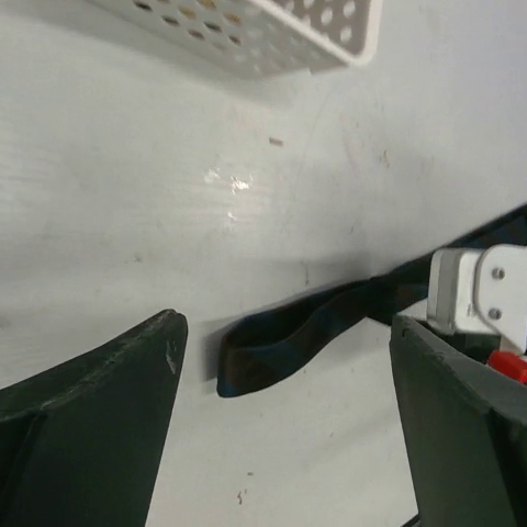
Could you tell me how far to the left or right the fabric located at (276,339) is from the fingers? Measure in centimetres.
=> left: 1.2
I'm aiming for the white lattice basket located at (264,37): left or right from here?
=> left
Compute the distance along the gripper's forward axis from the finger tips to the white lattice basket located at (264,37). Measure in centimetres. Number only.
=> 15.1
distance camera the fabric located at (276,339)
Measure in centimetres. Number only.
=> 30.6
